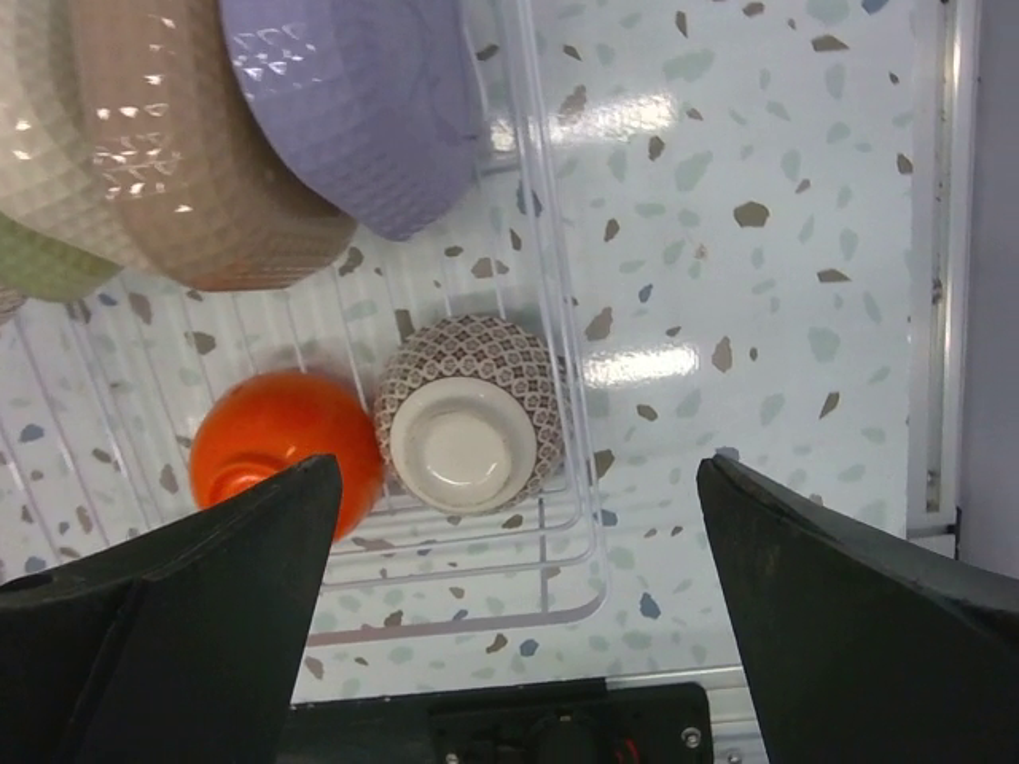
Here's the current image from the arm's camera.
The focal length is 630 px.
Q: Say how far the lilac plate at [359, 88] is from the speckled bowl at [457, 389]. [cm] Format: JSON
A: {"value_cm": 13.9}
Q: Give the 3D distance separating the orange bowl at [281, 417] and the tan plate at [196, 183]. [cm] Format: JSON
A: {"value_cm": 15.5}
Q: the speckled bowl at [457, 389], width
[cm] Format: JSON
A: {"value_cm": 9.3}
Q: Along the viewing direction, how far away is the orange bowl at [281, 417]? [cm] Format: JSON
A: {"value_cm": 33.5}
Q: Which is closer to the camera if you compare the speckled bowl at [457, 389] and the lilac plate at [359, 88]? Format: JSON
A: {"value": "lilac plate"}
